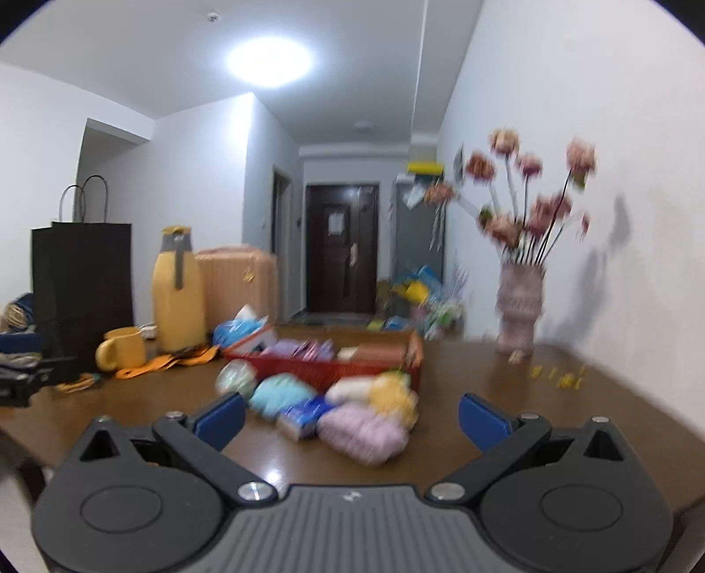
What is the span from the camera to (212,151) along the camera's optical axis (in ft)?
9.341

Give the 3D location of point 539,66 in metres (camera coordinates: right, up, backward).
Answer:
(0.681, 0.925, -0.783)

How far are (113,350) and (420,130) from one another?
396.7cm

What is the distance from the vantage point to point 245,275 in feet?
2.765

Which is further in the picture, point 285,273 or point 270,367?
point 285,273

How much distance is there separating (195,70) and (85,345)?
9.481 feet

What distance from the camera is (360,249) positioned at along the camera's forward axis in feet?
16.616

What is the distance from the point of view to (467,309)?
226.4 centimetres

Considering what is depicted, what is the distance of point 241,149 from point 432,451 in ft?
10.844

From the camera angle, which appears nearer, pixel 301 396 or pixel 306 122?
pixel 301 396

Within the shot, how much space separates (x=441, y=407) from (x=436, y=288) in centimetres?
242.4

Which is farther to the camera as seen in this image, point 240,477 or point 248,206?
point 248,206

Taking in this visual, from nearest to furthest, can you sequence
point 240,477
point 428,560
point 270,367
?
point 428,560, point 240,477, point 270,367

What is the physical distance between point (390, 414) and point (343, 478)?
0.361 ft

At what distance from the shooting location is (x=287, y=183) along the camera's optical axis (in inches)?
166.85

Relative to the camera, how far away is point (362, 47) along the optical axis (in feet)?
6.476

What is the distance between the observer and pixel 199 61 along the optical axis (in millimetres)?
1936

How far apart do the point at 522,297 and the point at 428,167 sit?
294.8 cm

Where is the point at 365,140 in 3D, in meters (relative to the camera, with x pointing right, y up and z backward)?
(0.175, 2.621, -4.340)

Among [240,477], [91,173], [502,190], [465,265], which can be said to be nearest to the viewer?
[240,477]

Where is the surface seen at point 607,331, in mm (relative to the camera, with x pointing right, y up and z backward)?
(633, -31, -638)

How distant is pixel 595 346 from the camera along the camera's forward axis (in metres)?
0.690

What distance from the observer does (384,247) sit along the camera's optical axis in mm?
5013
